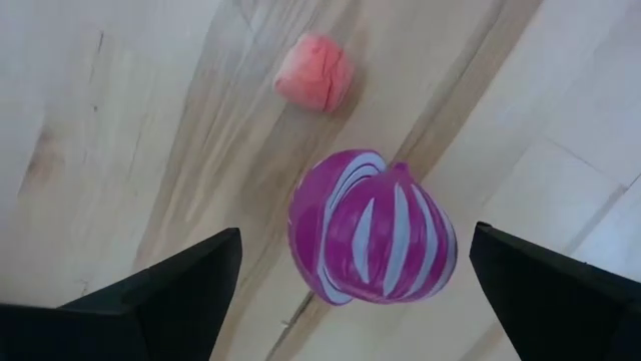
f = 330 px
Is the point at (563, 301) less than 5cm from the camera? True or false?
false

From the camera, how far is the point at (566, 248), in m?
~0.138m

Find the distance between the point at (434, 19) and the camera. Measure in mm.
~120mm

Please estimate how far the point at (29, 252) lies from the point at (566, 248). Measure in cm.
~24.5cm

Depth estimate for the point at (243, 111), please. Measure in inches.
~5.2in

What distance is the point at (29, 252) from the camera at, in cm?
~15.2cm

